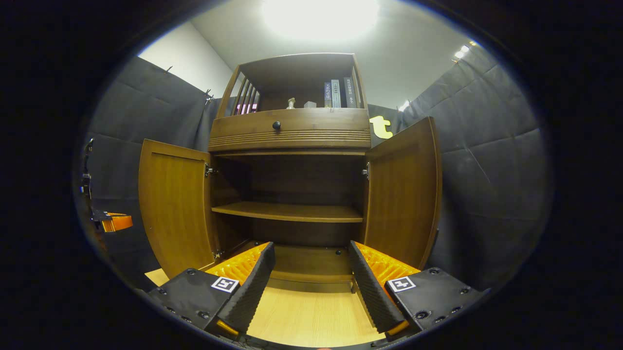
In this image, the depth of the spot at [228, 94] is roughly twenty-one inches.
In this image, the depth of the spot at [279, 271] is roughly nineteen inches.
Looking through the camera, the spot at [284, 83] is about twenty-nine inches away.
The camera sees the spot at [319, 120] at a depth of eighteen inches.
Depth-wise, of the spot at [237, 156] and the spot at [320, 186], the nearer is the spot at [237, 156].
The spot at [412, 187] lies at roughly eight inches from the camera.
